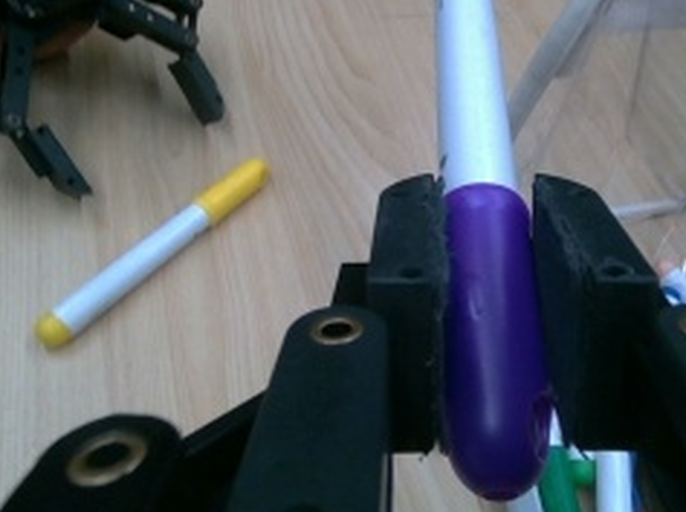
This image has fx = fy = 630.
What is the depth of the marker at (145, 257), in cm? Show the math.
Real size ≈ 13.3 cm
Endpoints: (40, 341), (264, 162)
Size in the image = √((264 − 40)² + (341 − 162)²) = 287 px
Distance = focal length × real size ÷ size in the image = 630 × 13.3 ÷ 287 = 29.2 cm
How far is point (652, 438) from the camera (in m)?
0.07
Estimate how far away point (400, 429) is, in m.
0.08
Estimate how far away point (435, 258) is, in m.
0.08
